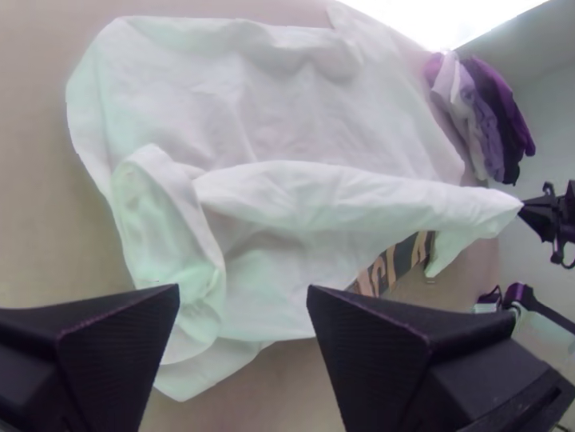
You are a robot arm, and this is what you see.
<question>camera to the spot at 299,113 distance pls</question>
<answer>Approximately 28.4 centimetres</answer>
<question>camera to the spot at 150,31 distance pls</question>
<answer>Approximately 19.7 centimetres</answer>
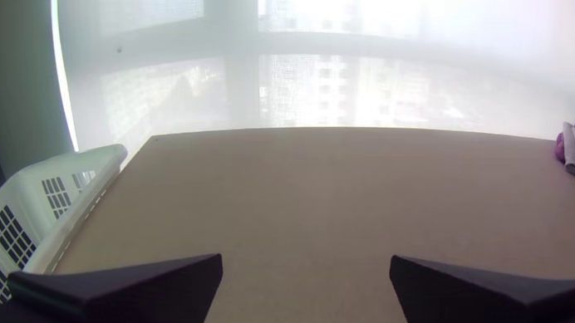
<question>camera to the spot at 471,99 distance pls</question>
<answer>Approximately 68.2 centimetres</answer>
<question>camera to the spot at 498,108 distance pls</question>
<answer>Approximately 68.9 centimetres</answer>
